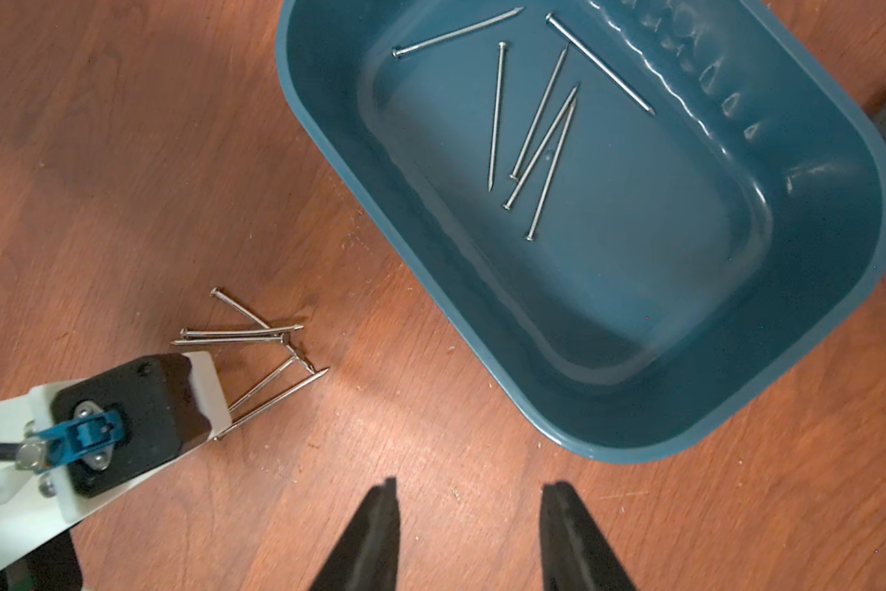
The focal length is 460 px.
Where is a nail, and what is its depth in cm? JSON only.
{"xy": [552, 20], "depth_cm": 24.0}
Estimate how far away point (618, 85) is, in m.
0.23
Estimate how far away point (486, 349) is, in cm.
17.9
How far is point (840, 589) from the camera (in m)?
0.22
